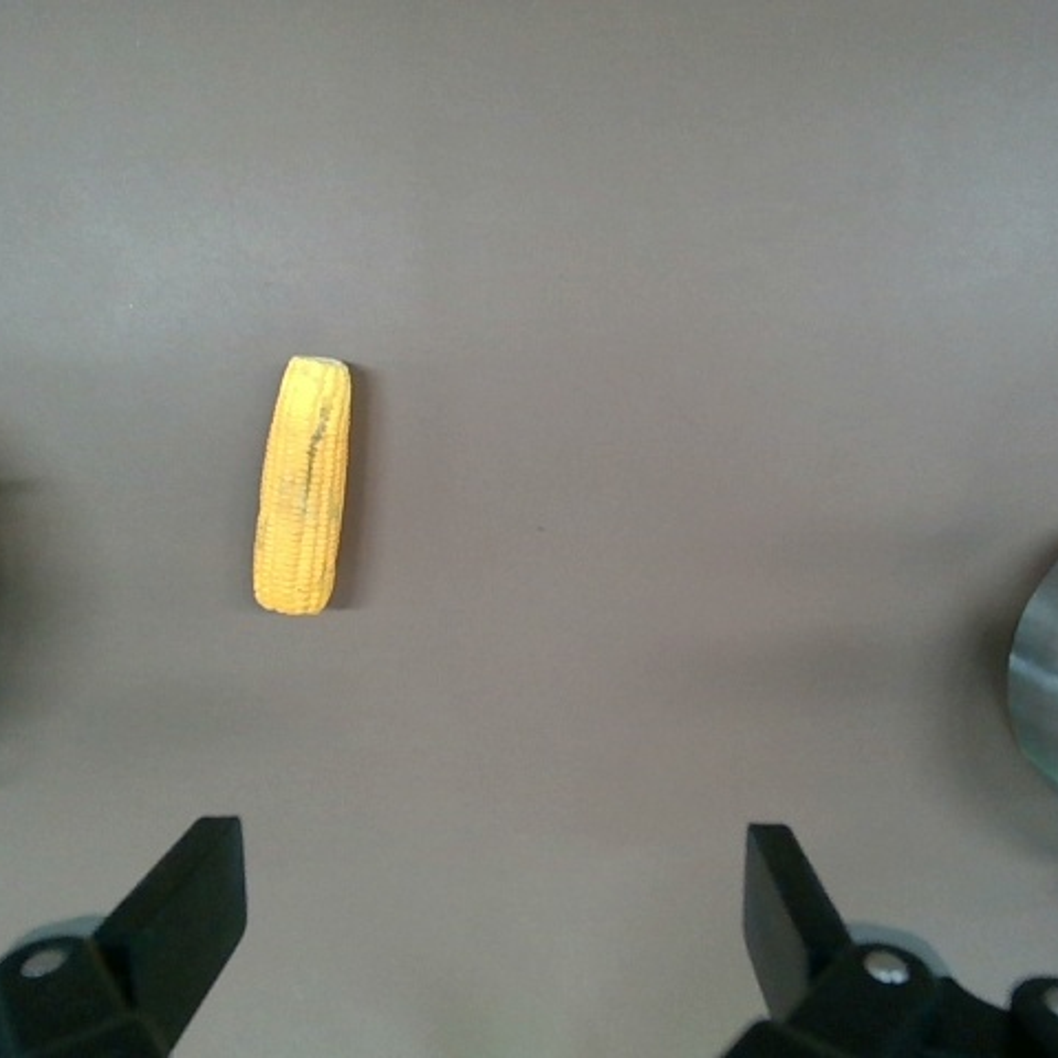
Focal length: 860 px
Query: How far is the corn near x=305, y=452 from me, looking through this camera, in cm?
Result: Roughly 48.9 cm.
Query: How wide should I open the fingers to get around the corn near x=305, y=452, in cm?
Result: Roughly 4.5 cm.
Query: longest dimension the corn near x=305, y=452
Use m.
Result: Roughly 0.152 m.
